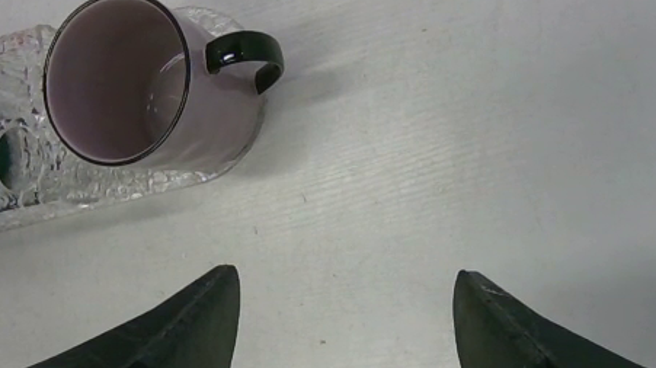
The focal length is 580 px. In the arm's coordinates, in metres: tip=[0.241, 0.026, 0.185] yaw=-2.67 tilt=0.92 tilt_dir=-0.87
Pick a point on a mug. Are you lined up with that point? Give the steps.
Mug: pixel (140, 95)
Where the gripper would land if it went straight down: (442, 247)
Gap right in the image ≈ -0.187 m
Gap up in the image ≈ 0.093 m
Image right, in the arm's axes = (cos(yaw), sin(yaw)) = (cos(-2.67), sin(-2.67)) = (-0.891, -0.454)
Image up, in the arm's axes = (-sin(yaw), cos(yaw)) = (0.454, -0.891)
Move = gap right × image right + gap up × image up = -0.187 × (-0.891, -0.454) + 0.093 × (0.454, -0.891) = (0.209, 0.002) m
Target = tip + move = (0.241, 0.026) + (0.209, 0.002) = (0.450, 0.028) m
Length of the move = √(0.209² + 0.002²) = 0.209 m
Lined up (within 0.02 m)? 0.209 ≥ 0.02, so no
